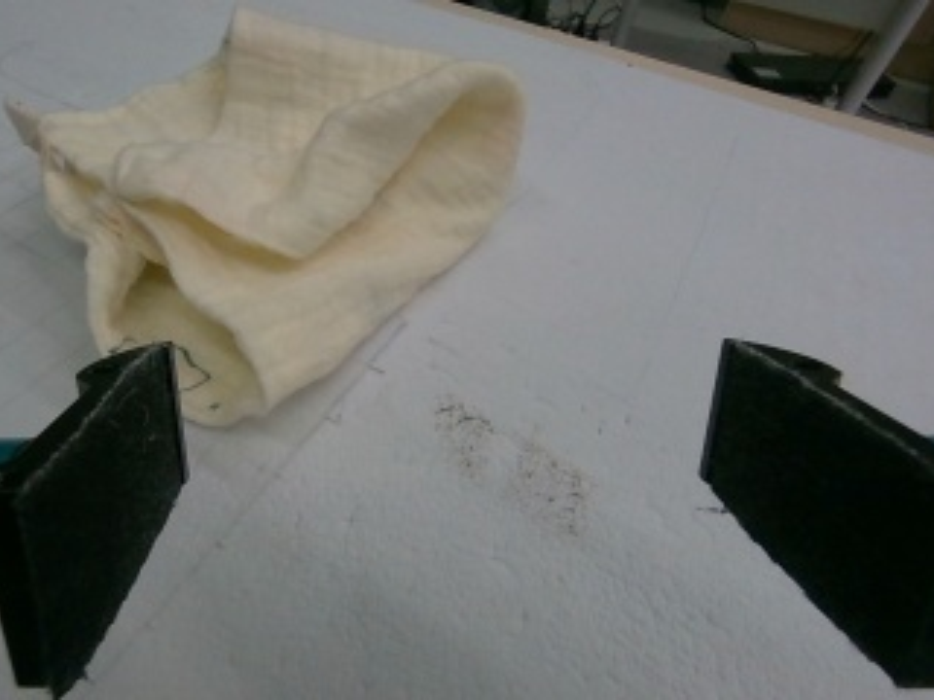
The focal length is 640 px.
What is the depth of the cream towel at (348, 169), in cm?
21.8
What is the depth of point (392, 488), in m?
0.17
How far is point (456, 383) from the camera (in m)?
0.20
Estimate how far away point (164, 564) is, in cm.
15.5
